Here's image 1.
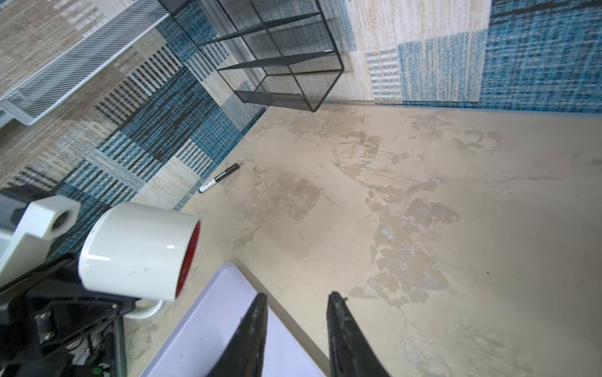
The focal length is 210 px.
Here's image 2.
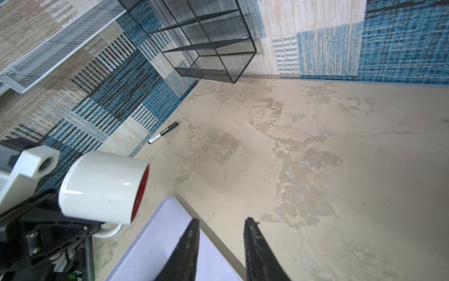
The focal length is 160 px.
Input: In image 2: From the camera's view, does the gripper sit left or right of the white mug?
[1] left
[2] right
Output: [2]
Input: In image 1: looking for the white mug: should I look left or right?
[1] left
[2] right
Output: [1]
